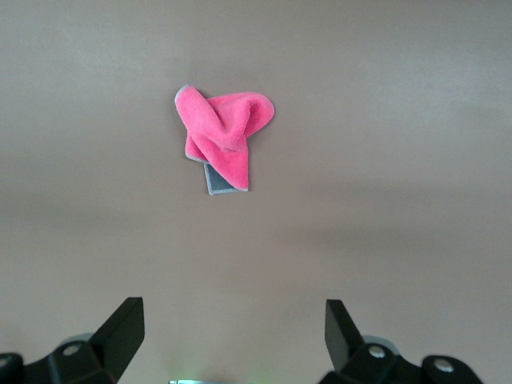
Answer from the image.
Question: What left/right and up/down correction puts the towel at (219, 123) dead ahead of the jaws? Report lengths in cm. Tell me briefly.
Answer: You'd go 4 centimetres to the left and 13 centimetres up.

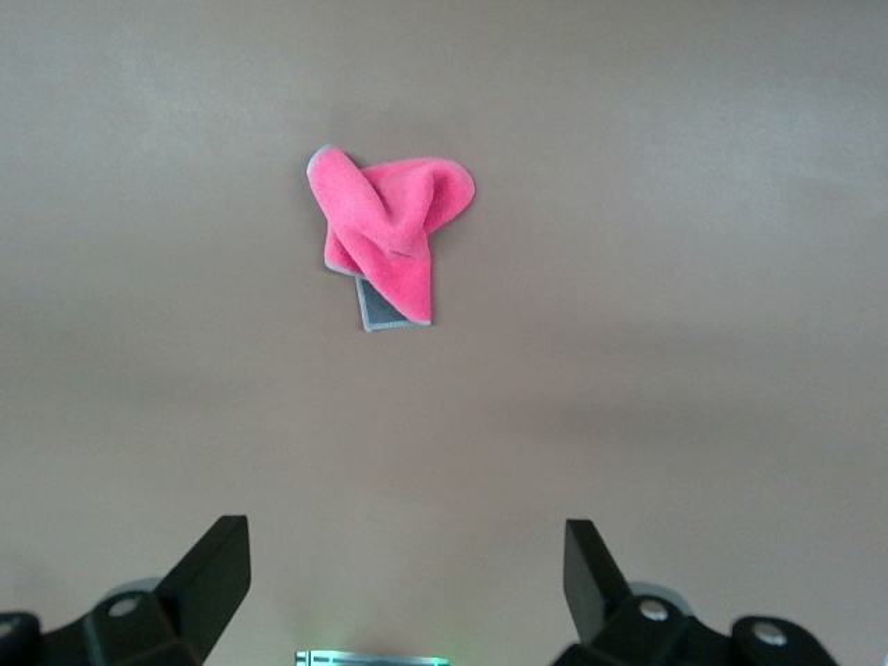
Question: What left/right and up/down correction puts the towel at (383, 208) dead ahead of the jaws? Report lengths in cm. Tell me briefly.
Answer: You'd go 4 centimetres to the left and 14 centimetres up.

